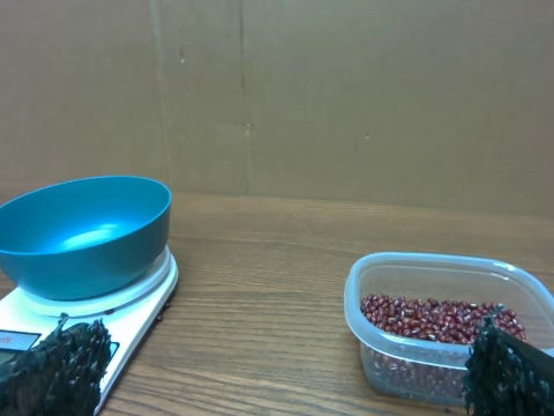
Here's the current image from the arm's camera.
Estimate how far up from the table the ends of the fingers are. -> 188 mm
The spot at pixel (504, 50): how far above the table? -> 237 mm
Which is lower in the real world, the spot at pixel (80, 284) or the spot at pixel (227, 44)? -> The spot at pixel (80, 284)
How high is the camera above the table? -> 260 mm
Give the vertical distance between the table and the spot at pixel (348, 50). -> 234 mm
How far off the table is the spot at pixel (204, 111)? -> 140 mm
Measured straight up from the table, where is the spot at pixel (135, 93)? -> 165 mm
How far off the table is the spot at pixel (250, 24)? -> 267 mm
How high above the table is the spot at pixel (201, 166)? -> 47 mm
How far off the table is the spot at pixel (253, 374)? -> 0 mm
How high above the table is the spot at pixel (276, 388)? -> 0 mm
